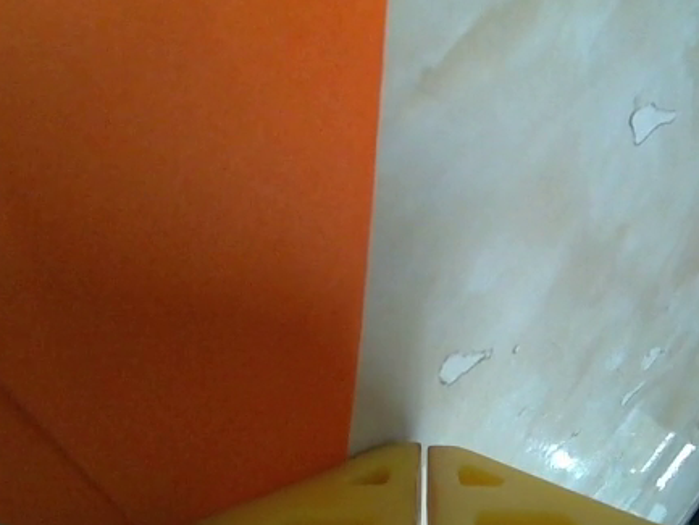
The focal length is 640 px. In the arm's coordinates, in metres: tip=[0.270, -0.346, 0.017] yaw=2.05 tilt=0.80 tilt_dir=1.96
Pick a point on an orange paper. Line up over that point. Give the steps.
Orange paper: at (138, 175)
Going straight down, the gripper lands at: (409, 466)
Offset right in the picture ≈ -0.030 m
Offset up in the picture ≈ 0.056 m
Picture right, in the arm's axes = (cos(yaw), sin(yaw)) = (cos(2.05), sin(2.05)) = (-0.461, 0.887)
Picture up, in the arm's axes = (-sin(yaw), cos(yaw)) = (-0.887, -0.461)
Move = offset right × picture right + offset up × picture up = -0.030 × (-0.461, 0.887) + 0.056 × (-0.887, -0.461) = (-0.036, -0.052) m
Target = tip + move = (0.270, -0.346) + (-0.036, -0.052) = (0.234, -0.398) m
Distance to move = √((-0.036)² + (-0.052)²) = 0.063 m
Lined up before moving (within 0.02 m)? 0.063 ≥ 0.02, so no
